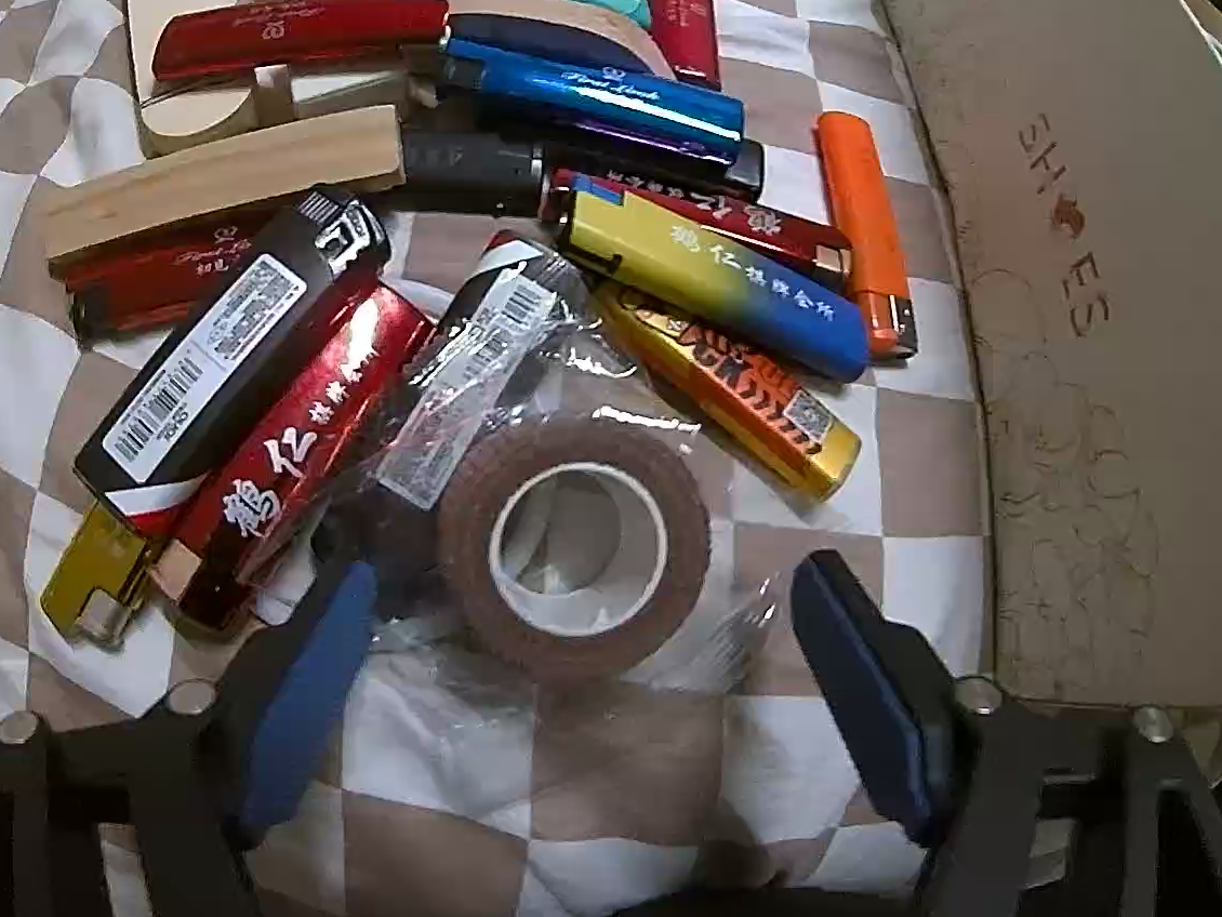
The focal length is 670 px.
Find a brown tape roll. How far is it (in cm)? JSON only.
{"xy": [570, 600], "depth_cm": 11.4}
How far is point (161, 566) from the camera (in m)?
0.11
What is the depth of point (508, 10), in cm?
15.6
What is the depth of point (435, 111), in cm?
15.7
